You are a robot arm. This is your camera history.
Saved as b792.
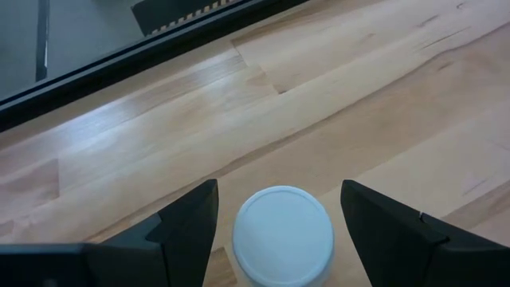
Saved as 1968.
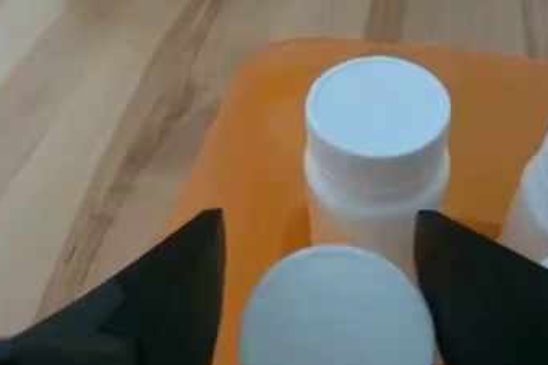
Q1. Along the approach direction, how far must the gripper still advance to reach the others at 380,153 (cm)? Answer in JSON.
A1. {"value_cm": 2.3}

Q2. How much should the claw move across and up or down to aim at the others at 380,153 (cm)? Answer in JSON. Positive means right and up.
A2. {"right_cm": 1.6, "up_cm": 0.9}

